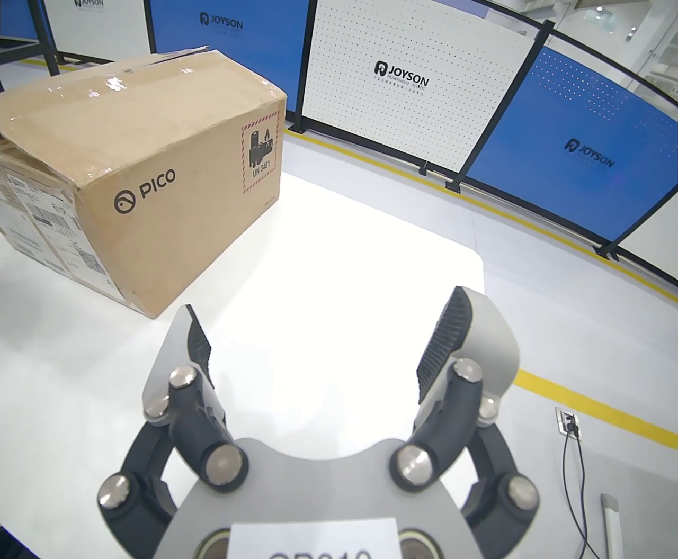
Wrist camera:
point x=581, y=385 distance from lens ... 1142 millimeters
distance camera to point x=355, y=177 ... 1929 millimeters
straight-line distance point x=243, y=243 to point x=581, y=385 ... 1626 millimeters
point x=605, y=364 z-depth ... 1267 millimeters
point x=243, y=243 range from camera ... 378 millimeters
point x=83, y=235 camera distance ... 202 millimeters
